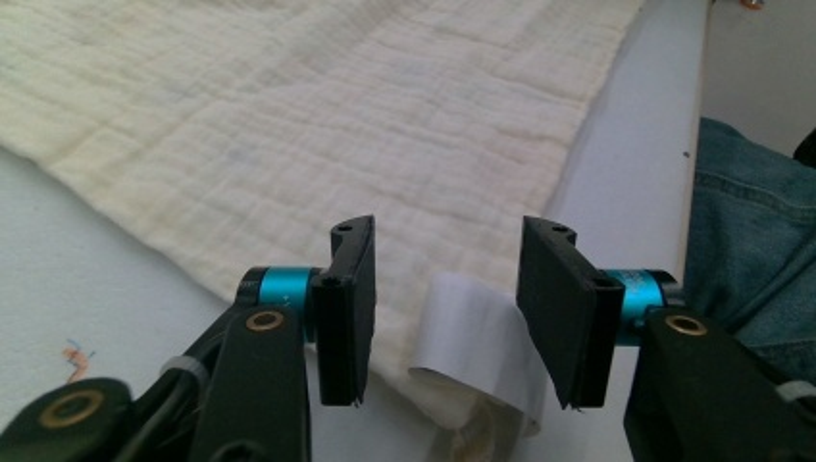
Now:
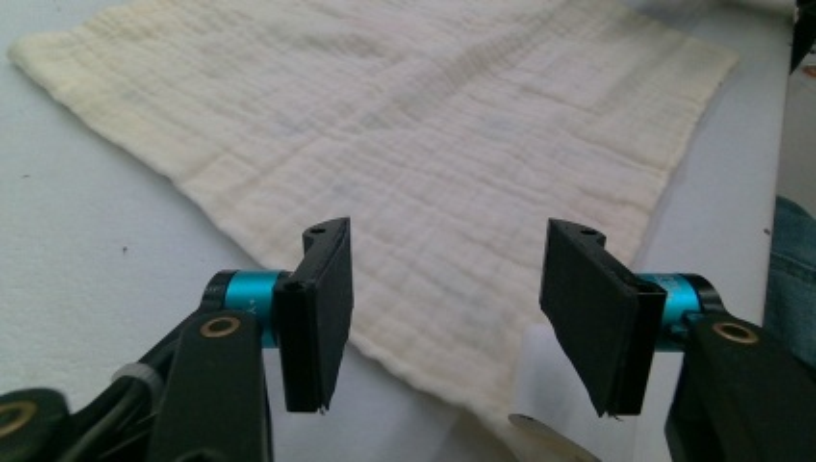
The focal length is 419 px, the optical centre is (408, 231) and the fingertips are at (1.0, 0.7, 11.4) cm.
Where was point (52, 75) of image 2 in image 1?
out of view
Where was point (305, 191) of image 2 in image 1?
[195, 160]
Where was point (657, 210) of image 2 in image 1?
[576, 143]
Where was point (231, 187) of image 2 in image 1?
[109, 164]
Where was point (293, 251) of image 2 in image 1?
[181, 225]
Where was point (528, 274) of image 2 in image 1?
[440, 222]
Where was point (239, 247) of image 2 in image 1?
[120, 228]
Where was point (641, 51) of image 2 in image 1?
out of view
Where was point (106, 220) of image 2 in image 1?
out of view
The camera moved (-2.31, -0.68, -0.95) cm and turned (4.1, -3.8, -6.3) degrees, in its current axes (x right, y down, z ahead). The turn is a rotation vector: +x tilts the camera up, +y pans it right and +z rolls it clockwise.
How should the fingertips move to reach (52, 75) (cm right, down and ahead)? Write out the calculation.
Match in image 1: out of view, so can't triangulate
Depth ≈ 20.0 cm
Right of the camera ≈ -17.2 cm
Down from the camera ≈ -7.5 cm
Offset = (right, down, depth) − fingertips = (-17.2, -7.5, 20.0) − (1.0, 0.7, 11.4) = (-18.2, -8.2, 8.6) cm
Would closing now pinch that exact spot? no
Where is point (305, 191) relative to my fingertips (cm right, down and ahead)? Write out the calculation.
Match in image 1: (195, 160)
Lens distortion: small
Without the rotation = (195, 160) rotated by (-4.1, 3.8, 6.3) degrees = (238, 172)
Shift in x = 238 − 305 = -67 px
Pixels from centre = 238 − 408 = -170 px
Depth = (focal length × move right − pixels from centre × move ahead) / shift = (419 × (-2.31) − (-170) × (-0.95)) / (-67) = (-967.89 − 161.5) / (-67) = -1129.39 / (-67) = 16.9 cm
Right of the camera = (x − centre x) × depth / focal length = (305 − 408) × 16.9 / 419 = -4.2 cm
Down from the camera = (y − centre y) × depth / focal length = (191 − 231) × 16.9 / 419 = -1.6 cm
Offset = (right, down, depth) − fingertips = (-4.2, -1.6, 16.9) − (1.0, 0.7, 11.4) = (-5.2, -2.3, 5.5) cm
Would closing now pinch that exact spot? no
